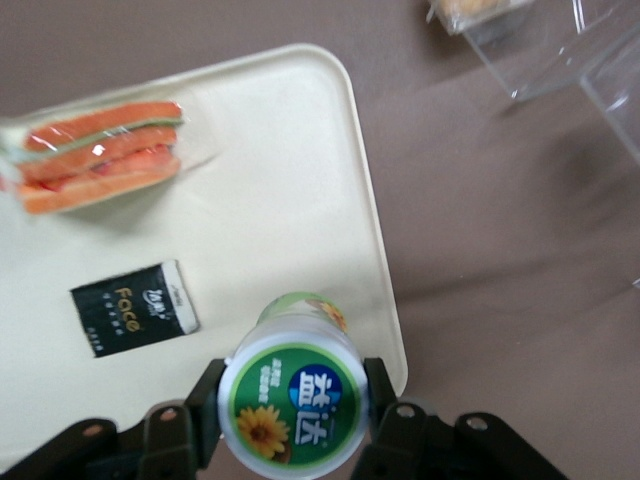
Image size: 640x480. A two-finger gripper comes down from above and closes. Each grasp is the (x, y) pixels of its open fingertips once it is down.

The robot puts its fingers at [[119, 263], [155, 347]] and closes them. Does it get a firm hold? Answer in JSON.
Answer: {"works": true}

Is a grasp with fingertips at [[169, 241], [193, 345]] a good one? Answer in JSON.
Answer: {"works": true}

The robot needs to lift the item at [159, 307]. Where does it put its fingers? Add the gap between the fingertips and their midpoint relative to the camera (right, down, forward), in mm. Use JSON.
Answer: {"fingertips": [[124, 257], [157, 351]], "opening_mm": 76, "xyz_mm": [-138, 48, 289]}

